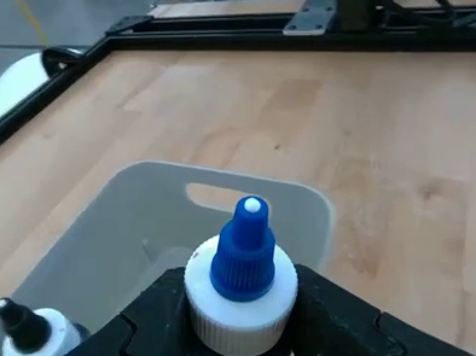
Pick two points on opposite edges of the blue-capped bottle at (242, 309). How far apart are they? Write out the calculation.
True size ≈ 2.2 cm
Endpoints: (190, 308), (290, 310)
Size in the image = √((290 − 190)² + (310 − 308)²) = 100 px
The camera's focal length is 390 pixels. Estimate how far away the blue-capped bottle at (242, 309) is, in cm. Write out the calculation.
Depth = focal length × true size / size in the image = 390 × 2.2 / 100 = 8.6 cm
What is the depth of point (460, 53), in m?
0.41
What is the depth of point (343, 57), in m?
0.46
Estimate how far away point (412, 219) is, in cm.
27.6
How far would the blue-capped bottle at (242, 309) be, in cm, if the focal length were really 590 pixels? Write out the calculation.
Depth = focal length × true size / size in the image = 590 × 2.2 / 100 = 13.0 cm
